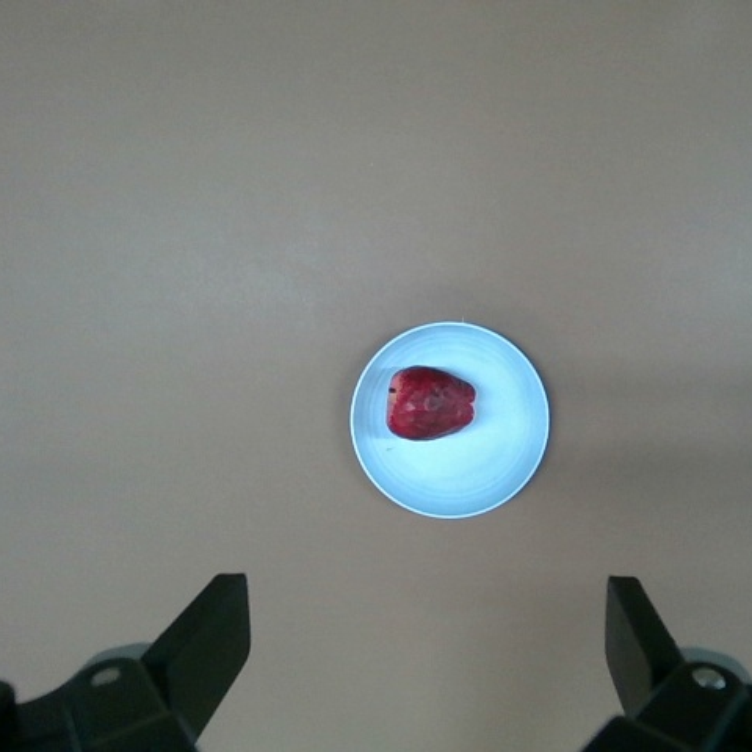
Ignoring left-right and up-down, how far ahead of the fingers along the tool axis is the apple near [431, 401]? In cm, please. 40.4 cm.
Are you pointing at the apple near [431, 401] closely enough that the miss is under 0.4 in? no
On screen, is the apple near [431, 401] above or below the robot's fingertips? Above.
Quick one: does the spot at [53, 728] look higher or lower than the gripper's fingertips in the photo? Lower.
